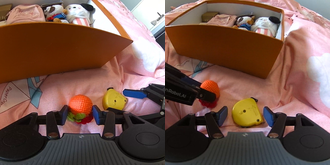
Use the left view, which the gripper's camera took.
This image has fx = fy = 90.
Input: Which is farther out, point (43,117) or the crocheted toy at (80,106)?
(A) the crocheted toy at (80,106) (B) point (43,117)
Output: A
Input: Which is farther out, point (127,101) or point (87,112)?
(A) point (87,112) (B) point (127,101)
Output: B
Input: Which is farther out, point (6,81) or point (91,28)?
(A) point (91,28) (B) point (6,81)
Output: B
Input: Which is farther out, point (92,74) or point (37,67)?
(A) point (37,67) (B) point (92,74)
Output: B
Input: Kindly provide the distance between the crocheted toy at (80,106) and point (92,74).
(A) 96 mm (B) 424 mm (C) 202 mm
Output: A
